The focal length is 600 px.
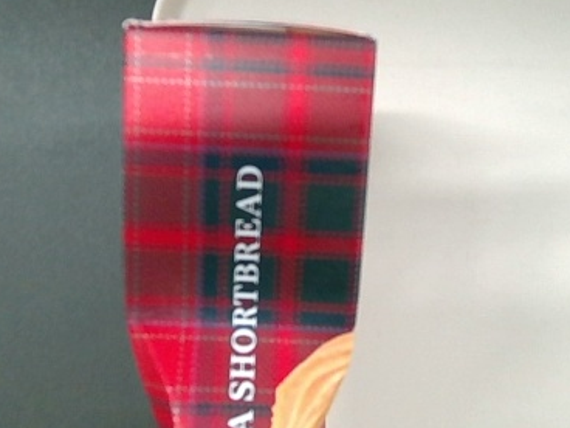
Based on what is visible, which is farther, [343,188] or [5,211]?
[5,211]

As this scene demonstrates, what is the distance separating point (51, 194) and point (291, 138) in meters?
0.21

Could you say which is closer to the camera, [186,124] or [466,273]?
[186,124]

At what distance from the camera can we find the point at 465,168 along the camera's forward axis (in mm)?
293

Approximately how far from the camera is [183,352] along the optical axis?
0.329ft

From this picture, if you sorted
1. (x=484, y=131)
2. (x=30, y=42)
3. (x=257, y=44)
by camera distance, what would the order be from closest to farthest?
(x=257, y=44), (x=30, y=42), (x=484, y=131)

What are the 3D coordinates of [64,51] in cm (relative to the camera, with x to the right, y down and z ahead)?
(-9.9, -7.2, 27.2)

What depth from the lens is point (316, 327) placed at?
0.10 metres

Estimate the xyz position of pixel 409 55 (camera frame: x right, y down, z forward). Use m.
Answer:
(0.059, -0.075, 0.284)

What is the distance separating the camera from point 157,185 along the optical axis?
0.317 ft

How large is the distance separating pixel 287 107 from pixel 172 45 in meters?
0.02

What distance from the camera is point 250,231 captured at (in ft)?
0.32

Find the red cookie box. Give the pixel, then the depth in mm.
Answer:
[247, 250], 98 mm

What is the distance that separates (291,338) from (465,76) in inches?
8.79

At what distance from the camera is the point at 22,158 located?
0.905ft

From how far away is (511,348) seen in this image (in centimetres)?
30.8

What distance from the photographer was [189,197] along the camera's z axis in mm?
97

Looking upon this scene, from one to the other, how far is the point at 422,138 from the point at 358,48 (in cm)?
20.5
